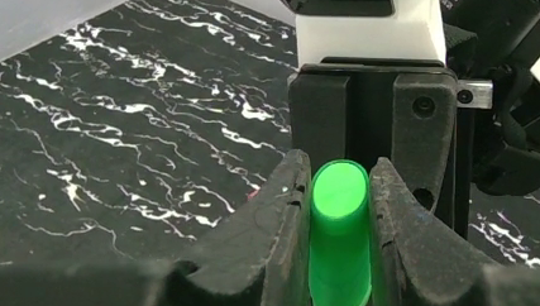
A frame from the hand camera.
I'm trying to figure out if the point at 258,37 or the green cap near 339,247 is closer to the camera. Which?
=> the green cap near 339,247
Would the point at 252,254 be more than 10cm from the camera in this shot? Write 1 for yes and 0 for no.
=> 0
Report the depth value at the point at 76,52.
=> 73.4cm
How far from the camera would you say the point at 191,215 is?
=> 55.9cm
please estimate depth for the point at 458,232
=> 22.3cm
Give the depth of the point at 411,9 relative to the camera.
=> 19.9cm
